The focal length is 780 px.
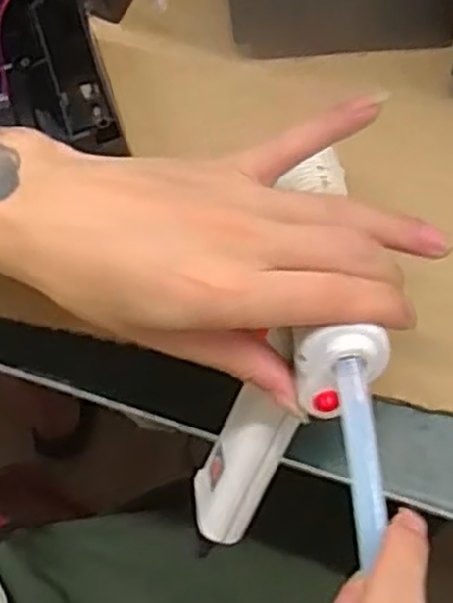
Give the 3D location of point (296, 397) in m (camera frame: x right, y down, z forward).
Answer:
(0.029, 0.039, 0.324)

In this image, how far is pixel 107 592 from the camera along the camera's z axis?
0.58 metres

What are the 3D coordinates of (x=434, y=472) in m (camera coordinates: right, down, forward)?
(0.108, 0.088, 0.402)

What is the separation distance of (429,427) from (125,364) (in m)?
0.17

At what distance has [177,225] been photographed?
0.30 metres

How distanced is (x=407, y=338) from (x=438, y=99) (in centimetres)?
15.2

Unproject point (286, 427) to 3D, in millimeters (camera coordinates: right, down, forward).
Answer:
(28, 57, 364)

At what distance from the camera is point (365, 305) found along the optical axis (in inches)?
11.89

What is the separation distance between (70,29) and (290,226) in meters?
0.24

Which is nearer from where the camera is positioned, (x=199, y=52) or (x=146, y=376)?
(x=146, y=376)

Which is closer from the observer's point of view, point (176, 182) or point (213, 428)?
point (176, 182)

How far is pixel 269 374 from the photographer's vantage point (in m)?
0.32

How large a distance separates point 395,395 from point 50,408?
31.21 inches

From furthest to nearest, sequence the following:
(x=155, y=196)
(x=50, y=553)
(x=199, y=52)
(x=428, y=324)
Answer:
(x=50, y=553) > (x=199, y=52) > (x=428, y=324) > (x=155, y=196)

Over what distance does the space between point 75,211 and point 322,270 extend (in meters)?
0.10

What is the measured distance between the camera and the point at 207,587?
0.57 metres

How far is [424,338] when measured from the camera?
417 millimetres

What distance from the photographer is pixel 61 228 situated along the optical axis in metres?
0.31

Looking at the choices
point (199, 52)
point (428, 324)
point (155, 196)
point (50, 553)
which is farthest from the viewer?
point (50, 553)

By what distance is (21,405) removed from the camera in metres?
1.11

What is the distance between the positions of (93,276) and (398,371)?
186 mm

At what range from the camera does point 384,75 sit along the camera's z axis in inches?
18.30

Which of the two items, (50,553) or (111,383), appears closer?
(111,383)
